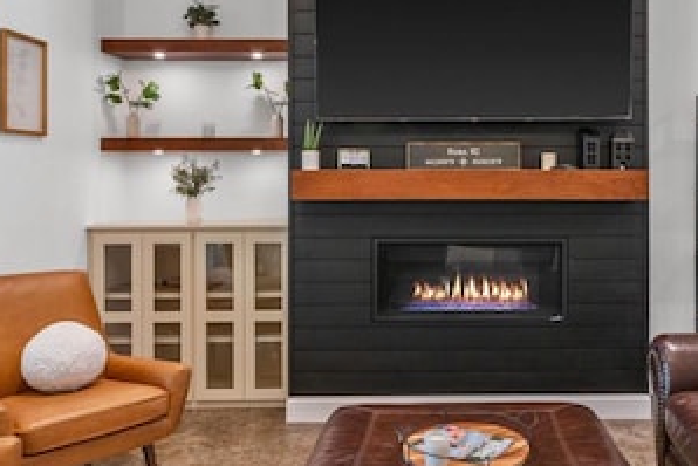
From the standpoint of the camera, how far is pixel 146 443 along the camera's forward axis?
3.12m

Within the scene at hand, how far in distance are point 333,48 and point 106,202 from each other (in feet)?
5.51

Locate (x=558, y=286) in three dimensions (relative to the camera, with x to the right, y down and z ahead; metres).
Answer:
(1.14, 0.29, 3.91)

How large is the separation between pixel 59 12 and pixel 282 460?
2.48m

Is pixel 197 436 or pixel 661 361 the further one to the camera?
pixel 197 436

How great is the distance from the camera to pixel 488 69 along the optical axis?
3747 millimetres

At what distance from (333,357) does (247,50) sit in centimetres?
177

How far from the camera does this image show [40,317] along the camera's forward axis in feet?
11.1

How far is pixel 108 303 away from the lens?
4.29m

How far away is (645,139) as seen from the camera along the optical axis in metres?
3.75

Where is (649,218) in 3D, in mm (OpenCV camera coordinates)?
(1715, -79, 4033)

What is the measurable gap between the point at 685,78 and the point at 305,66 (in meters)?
2.17

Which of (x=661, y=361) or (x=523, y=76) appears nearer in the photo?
(x=661, y=361)

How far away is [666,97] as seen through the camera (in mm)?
4081

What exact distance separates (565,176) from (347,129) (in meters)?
1.17

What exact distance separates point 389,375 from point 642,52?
217cm

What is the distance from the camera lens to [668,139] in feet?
13.5

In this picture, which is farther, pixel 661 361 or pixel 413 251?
pixel 413 251

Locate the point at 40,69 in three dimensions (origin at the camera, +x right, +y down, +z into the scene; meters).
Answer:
(-1.45, -0.80, 3.84)

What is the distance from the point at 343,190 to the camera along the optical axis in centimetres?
380

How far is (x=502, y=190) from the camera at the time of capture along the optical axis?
3.69 meters
